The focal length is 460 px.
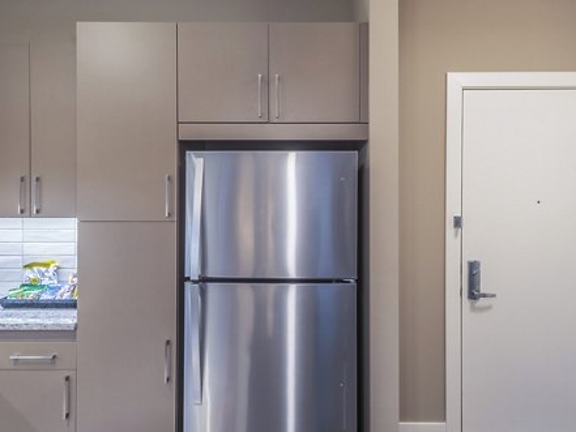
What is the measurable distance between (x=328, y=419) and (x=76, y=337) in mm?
1183

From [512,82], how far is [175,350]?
236 cm

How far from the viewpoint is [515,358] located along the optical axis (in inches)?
106

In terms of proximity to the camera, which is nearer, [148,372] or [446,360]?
[148,372]

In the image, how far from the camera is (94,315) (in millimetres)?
2060

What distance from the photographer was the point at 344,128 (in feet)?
6.84

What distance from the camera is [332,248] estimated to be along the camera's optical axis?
6.53ft

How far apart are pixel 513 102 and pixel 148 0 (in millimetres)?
2199

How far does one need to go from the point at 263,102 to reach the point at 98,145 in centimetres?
78

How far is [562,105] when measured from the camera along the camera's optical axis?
2688 millimetres

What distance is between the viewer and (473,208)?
2701 mm

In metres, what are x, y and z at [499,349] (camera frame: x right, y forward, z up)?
(1.24, 2.69, -0.78)

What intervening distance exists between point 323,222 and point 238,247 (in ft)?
1.26

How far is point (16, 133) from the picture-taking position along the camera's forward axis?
7.58 feet

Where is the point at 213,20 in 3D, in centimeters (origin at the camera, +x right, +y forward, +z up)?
(-43, 265, 113)

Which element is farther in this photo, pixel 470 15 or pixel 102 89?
pixel 470 15

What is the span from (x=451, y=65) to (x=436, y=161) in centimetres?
56

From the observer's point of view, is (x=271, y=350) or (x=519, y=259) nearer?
(x=271, y=350)

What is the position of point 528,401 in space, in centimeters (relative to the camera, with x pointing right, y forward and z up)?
(141, 268, -109)

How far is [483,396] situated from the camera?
269 cm

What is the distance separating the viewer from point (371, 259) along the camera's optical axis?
2017 millimetres
